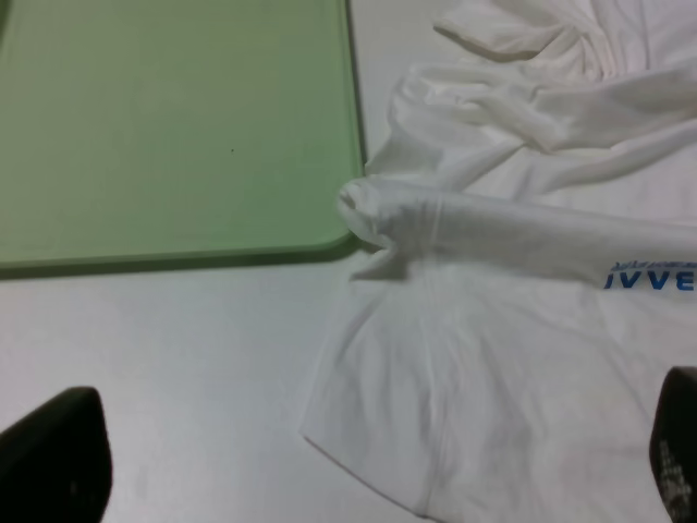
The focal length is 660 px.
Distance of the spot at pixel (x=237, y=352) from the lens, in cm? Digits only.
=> 37.8
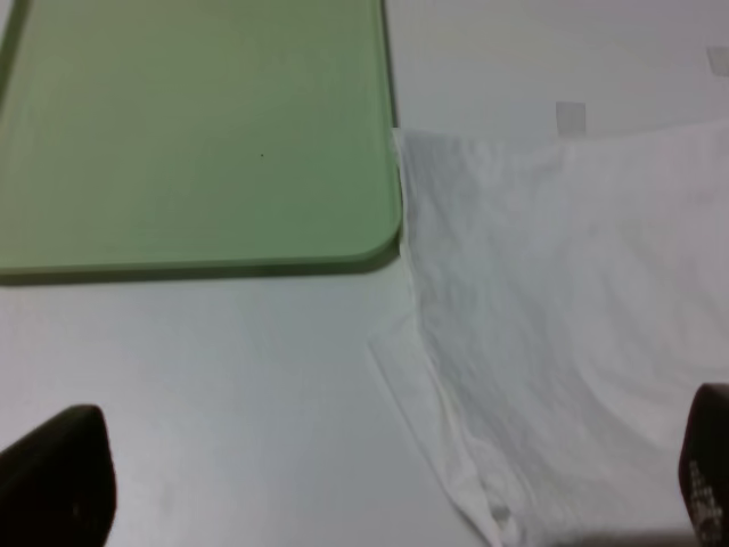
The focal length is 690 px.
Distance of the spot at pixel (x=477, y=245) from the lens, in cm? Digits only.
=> 41.9
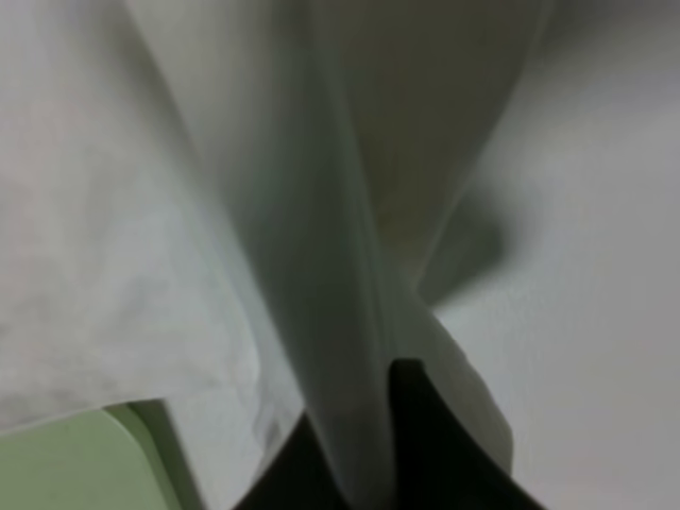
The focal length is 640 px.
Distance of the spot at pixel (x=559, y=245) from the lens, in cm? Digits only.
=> 18.5
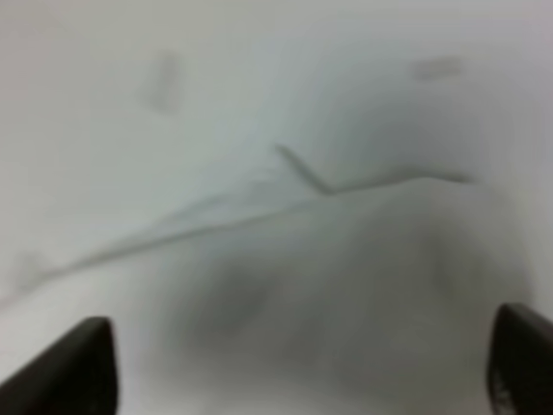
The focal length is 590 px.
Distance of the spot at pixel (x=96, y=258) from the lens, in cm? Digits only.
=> 23.1
